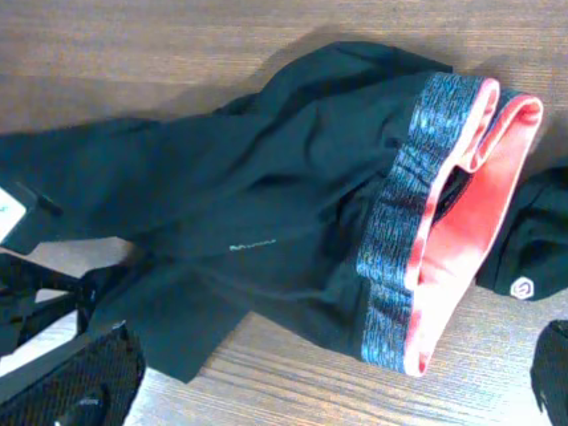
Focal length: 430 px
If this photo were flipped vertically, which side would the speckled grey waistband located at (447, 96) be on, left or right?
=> Right.
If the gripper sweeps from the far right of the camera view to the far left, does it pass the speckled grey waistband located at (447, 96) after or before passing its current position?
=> Before.
